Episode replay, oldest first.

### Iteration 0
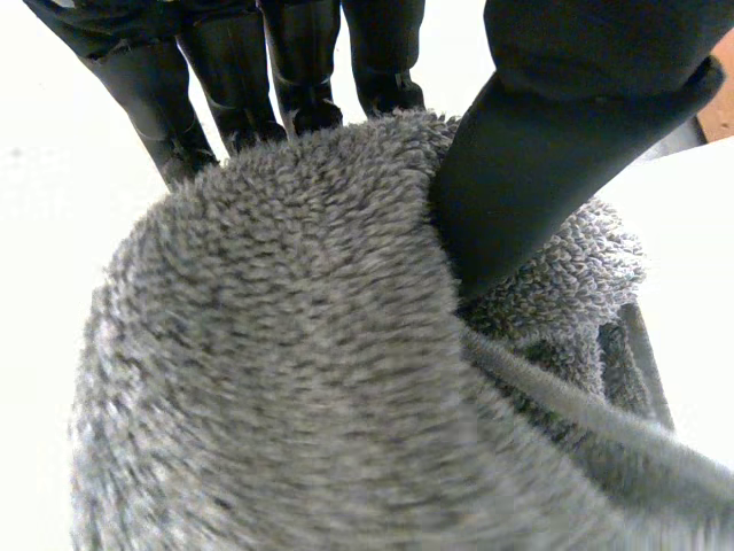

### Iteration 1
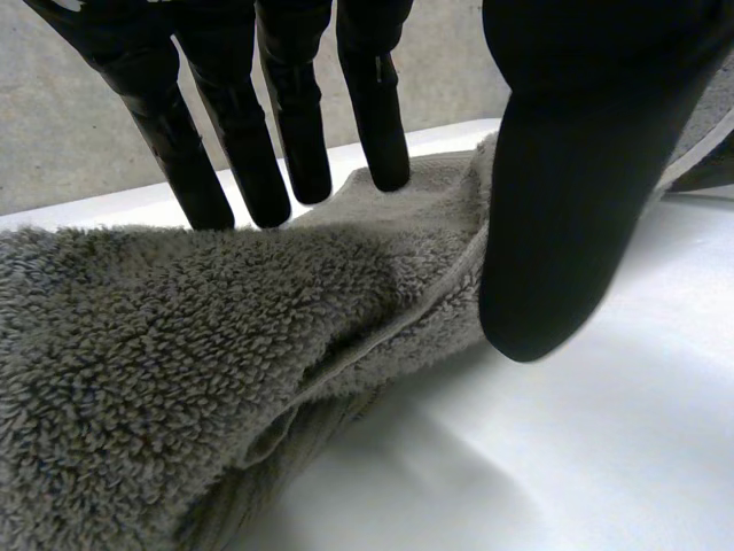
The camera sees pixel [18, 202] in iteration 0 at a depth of 53 cm.

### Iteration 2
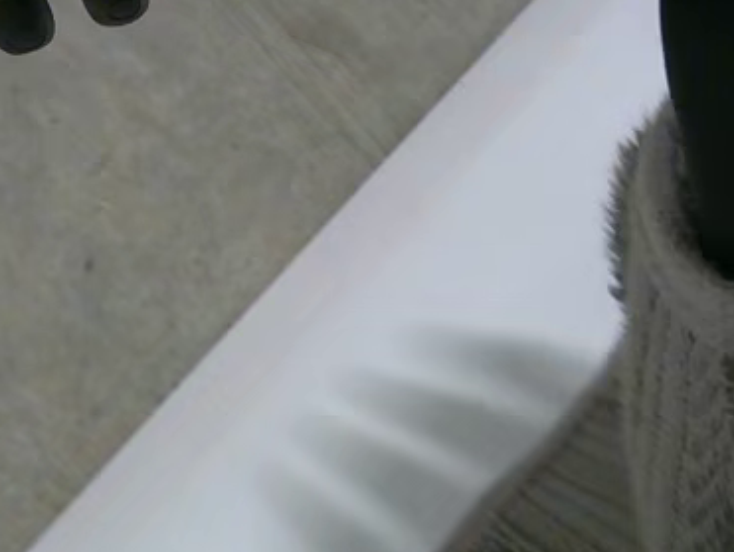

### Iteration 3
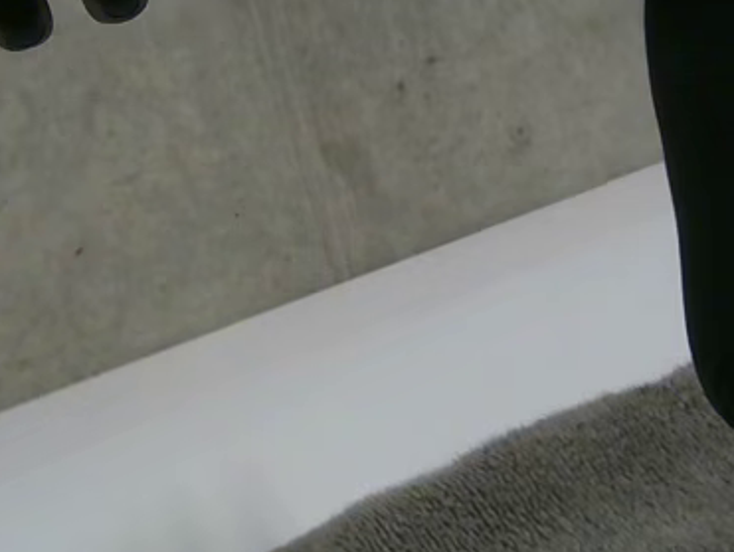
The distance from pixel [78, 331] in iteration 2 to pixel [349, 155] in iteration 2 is 23 cm.
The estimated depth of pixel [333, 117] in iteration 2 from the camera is 58 cm.
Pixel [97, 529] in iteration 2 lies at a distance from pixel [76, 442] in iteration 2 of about 8 cm.
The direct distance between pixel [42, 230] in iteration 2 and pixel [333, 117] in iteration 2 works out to 22 cm.
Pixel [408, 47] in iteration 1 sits 82 cm from the camera.
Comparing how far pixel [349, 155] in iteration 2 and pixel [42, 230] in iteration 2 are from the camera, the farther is pixel [349, 155] in iteration 2.
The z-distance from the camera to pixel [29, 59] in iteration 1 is 54 cm.
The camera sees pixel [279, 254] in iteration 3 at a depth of 68 cm.
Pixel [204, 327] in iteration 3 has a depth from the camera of 66 cm.
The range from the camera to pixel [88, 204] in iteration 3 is 61 cm.
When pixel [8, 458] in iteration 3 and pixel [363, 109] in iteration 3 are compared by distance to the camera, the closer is pixel [8, 458] in iteration 3.
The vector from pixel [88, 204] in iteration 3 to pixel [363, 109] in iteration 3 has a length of 25 cm.
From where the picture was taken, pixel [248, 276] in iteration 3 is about 67 cm away.
